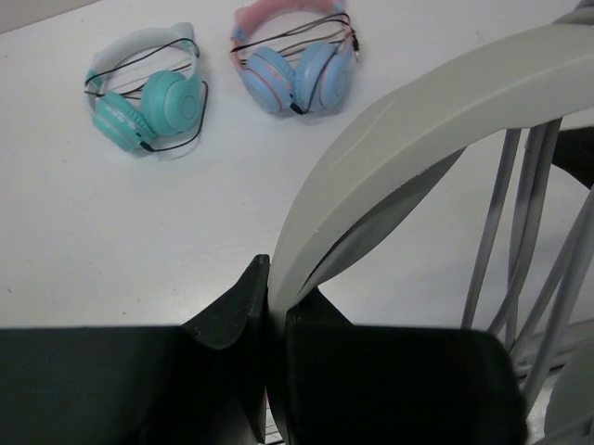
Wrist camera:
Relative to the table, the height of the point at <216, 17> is 0 cm.
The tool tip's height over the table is 33 cm.
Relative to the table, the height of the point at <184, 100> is 5 cm.
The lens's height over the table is 47 cm.
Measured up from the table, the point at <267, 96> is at 6 cm.
